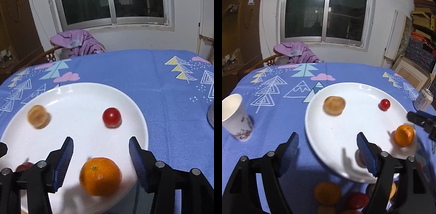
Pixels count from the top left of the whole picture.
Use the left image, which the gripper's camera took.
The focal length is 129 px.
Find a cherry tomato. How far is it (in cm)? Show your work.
Position in the image: (112, 117)
Edge pixels: (110, 107), (112, 128)
Span in pixels = √((112 − 110)² + (128 − 107)²) = 21 px
Physical span ≈ 3.3 cm
Depth = focal length × physical span / span in pixels = 129 × 3.3 / 21 = 20.3 cm
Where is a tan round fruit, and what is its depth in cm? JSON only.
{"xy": [38, 119], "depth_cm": 21.5}
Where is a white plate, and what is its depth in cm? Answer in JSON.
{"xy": [80, 98], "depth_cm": 26.8}
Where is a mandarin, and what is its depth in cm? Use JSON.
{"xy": [100, 176], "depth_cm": 11.8}
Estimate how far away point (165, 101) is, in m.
0.245
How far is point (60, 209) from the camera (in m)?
0.121
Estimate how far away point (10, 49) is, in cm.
103.9
